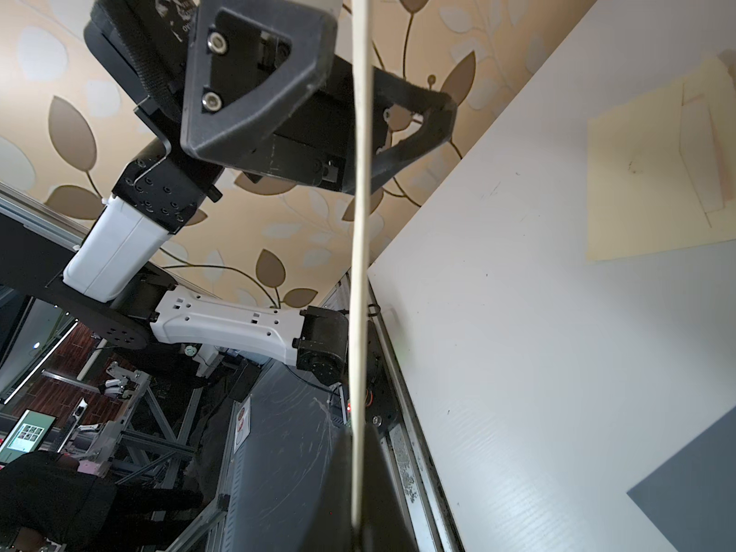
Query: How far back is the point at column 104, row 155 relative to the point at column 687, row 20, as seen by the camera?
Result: 158 mm
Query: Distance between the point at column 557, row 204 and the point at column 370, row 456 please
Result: 423 mm
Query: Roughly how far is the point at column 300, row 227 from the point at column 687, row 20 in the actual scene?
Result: 662 mm
